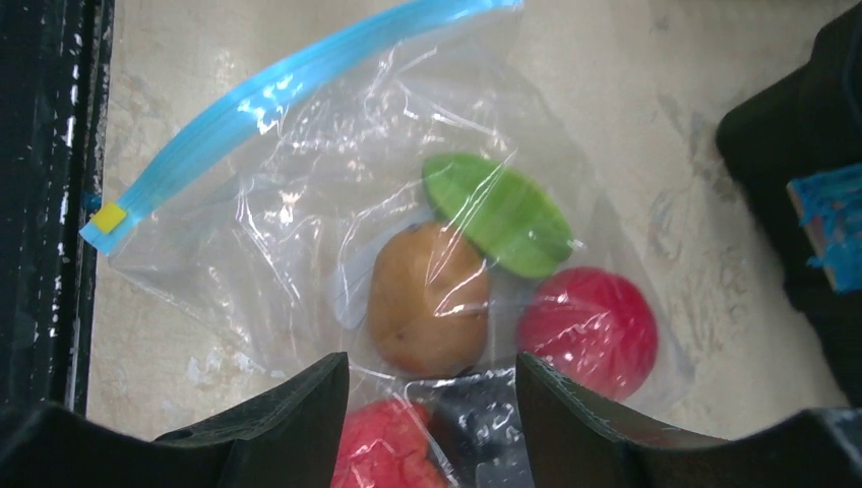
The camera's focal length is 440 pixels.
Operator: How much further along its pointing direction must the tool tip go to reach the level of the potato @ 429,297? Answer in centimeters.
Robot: 6.4 cm.
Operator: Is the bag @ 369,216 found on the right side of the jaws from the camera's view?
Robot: No.
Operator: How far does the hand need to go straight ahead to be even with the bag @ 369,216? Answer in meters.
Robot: 0.135 m.
